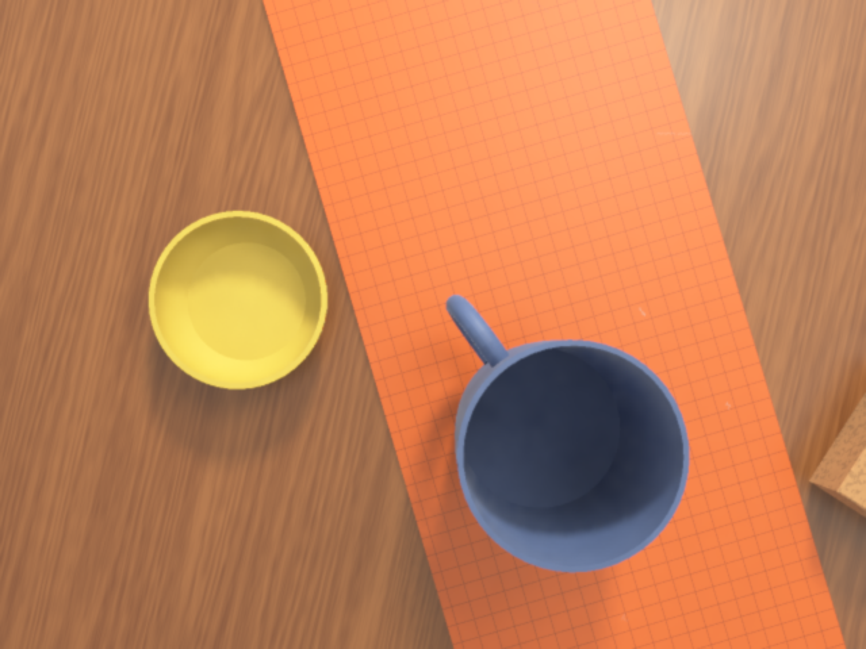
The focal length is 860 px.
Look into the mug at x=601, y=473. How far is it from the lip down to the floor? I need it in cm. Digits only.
11.3

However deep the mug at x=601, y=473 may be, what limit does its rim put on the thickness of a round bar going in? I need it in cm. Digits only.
9.3

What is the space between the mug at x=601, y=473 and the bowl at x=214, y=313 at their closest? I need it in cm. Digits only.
6.6

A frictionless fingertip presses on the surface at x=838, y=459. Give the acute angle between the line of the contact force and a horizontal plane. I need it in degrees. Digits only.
0

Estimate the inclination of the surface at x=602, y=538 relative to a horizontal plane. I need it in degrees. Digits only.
90

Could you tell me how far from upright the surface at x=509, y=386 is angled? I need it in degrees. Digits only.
90

